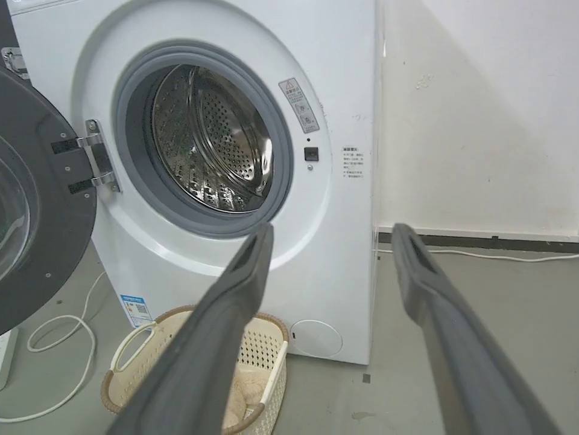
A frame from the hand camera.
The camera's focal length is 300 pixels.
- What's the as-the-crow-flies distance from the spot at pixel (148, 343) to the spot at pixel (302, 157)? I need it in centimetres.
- 48.0 cm
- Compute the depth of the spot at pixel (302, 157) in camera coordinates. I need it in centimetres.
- 47.0 cm
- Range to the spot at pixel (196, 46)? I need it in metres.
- 0.450 m
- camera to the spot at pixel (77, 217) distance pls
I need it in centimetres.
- 57.2 cm
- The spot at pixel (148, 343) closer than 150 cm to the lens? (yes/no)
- yes
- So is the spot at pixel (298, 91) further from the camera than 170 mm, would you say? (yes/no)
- yes
